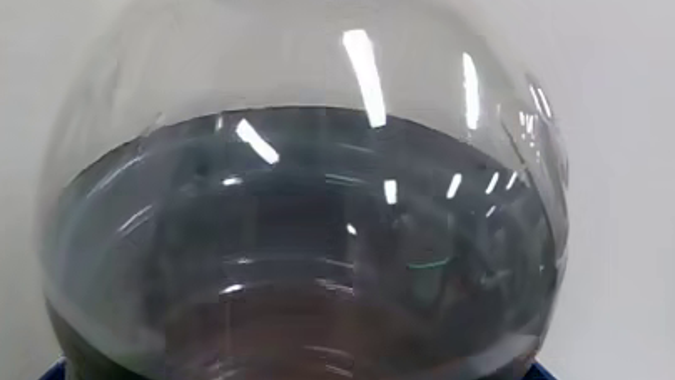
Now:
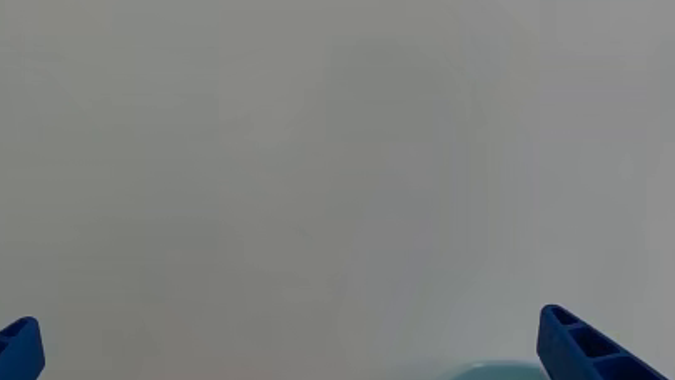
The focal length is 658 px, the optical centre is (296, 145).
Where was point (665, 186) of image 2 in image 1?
out of view
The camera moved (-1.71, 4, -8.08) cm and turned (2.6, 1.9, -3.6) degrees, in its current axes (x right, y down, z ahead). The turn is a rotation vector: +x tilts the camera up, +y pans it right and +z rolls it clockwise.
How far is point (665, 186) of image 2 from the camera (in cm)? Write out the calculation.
Match in image 1: out of view, so can't triangulate
Depth ≈ 52.0 cm
